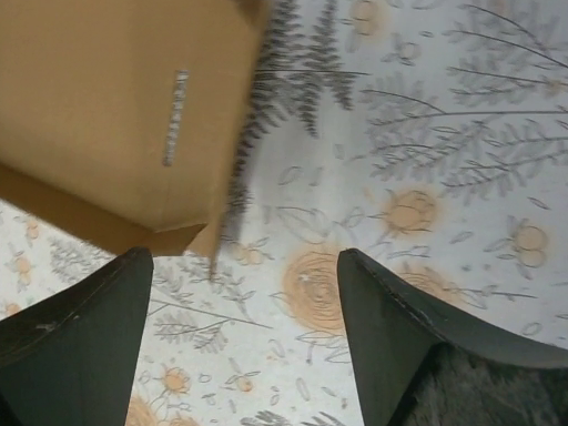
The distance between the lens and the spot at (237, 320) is 25.4 centimeters.
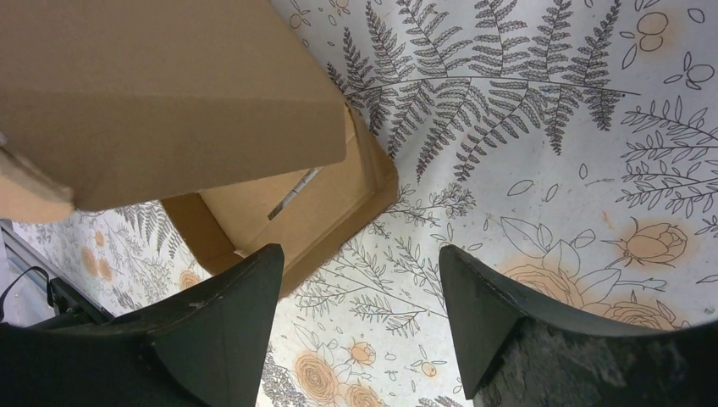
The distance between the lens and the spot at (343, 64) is 20.4 centimeters.
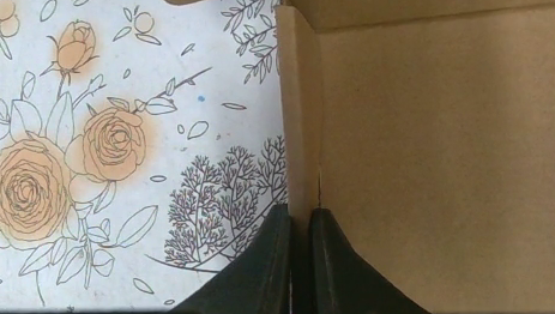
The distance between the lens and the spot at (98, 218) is 18.7 centimeters.
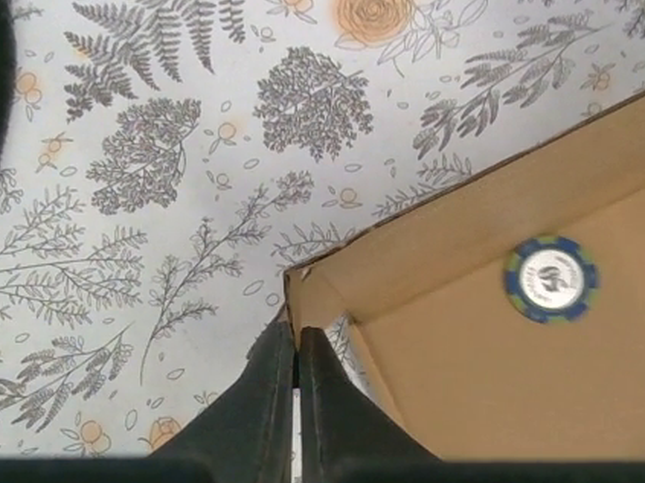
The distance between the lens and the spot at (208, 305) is 31.9 centimeters.
